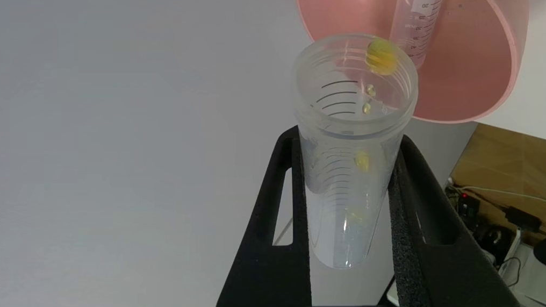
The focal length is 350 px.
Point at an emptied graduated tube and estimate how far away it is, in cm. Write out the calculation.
Pixel: (418, 16)
Endpoints: (396, 5), (437, 17)
Size in pixels = sqrt((437 - 396)**2 + (17 - 5)**2) = 43 px
Physical size ~ 2.8 cm
Depth = focal length * physical size / size in pixels = 350 * 2.8 / 43 = 22.8 cm
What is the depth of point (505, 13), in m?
0.156
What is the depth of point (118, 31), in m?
0.230
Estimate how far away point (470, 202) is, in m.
2.465
